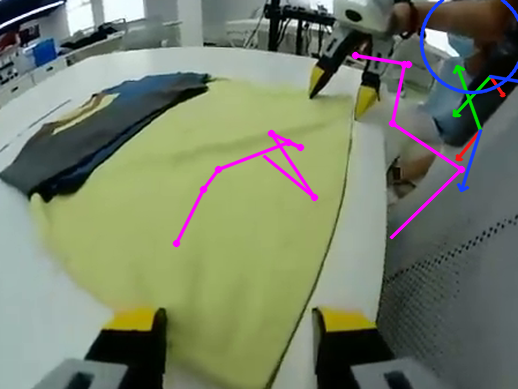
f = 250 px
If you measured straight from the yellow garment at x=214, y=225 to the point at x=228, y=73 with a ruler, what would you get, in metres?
0.360 m

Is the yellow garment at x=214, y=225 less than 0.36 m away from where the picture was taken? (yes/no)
Yes

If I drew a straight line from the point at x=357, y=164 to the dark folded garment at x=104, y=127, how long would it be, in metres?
0.292 m

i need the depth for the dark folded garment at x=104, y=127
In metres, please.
0.249 m

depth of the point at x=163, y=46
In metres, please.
2.138 m

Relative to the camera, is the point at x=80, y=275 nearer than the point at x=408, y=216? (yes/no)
Yes

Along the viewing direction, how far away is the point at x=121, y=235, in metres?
0.144 m

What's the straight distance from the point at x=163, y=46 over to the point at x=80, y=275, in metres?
2.765 m

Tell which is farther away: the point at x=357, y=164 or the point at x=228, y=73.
The point at x=228, y=73

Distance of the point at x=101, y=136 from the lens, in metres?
0.231 m

